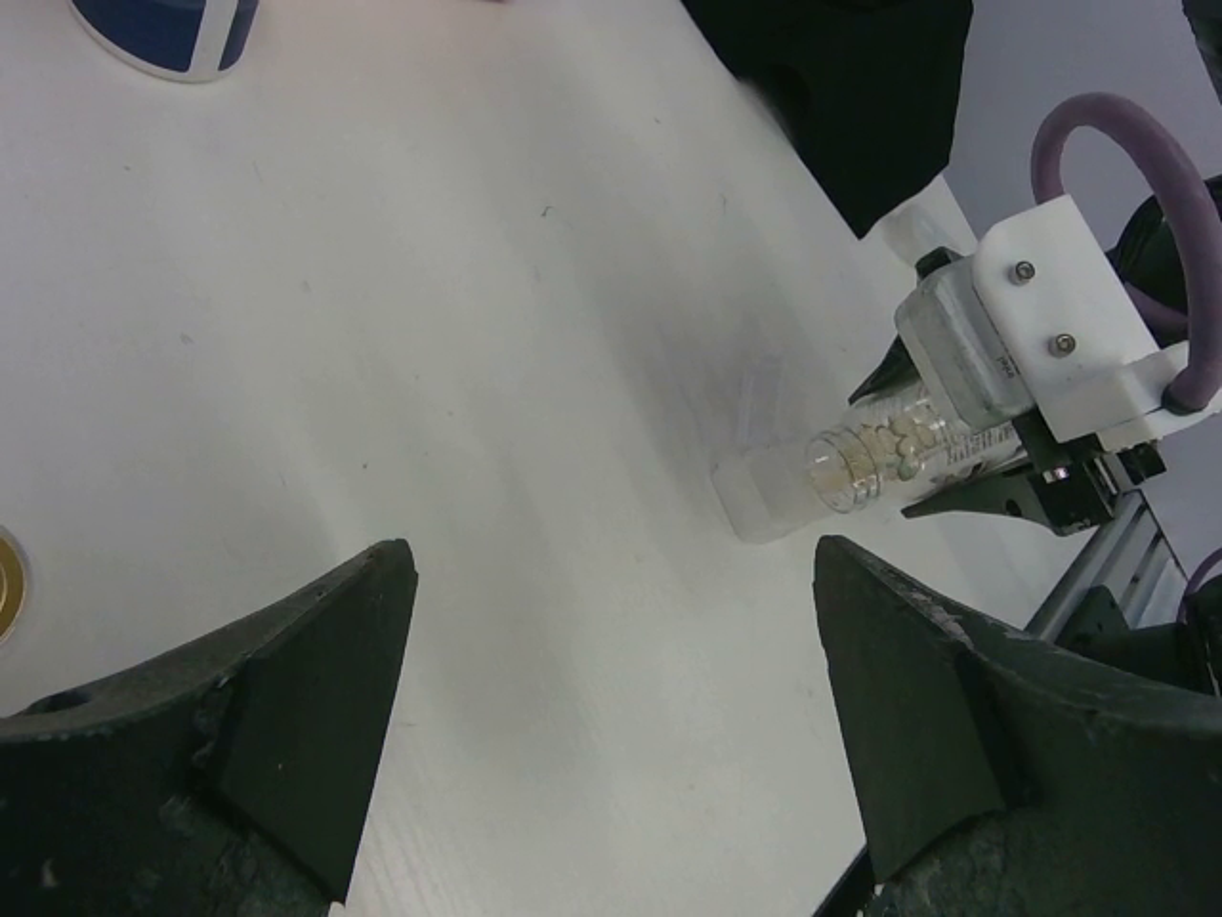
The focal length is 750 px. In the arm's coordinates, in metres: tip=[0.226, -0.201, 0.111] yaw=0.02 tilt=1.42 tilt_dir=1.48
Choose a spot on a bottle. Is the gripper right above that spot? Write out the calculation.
Bottle: at (892, 449)
Going straight down, the gripper lands at: (411, 656)
Gap right in the picture ≈ 0.162 m
Gap up in the picture ≈ 0.091 m
Picture right, in the arm's axes = (cos(yaw), sin(yaw)) = (cos(0.02), sin(0.02)) = (1.000, 0.020)
Picture up, in the arm's axes = (-sin(yaw), cos(yaw)) = (-0.020, 1.000)
Move = gap right × picture right + gap up × picture up = 0.162 × (1.000, 0.020) + 0.091 × (-0.020, 1.000) = (0.160, 0.094) m
Target = tip + move = (0.226, -0.201) + (0.160, 0.094) = (0.386, -0.107) m
Distance to move = √(0.160² + 0.094²) = 0.186 m
Lined up (within 0.02 m)? 0.186 ≥ 0.02, so no
